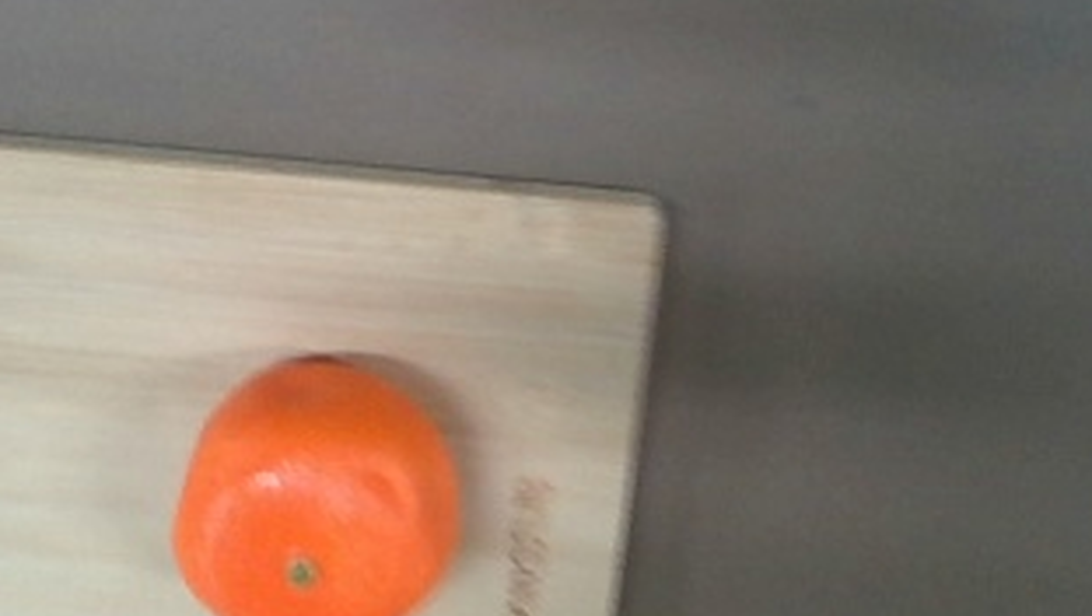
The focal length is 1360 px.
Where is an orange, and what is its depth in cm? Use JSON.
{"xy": [313, 530], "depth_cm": 33.4}
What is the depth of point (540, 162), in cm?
37.7
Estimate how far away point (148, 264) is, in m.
0.38
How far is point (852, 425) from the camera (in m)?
0.40
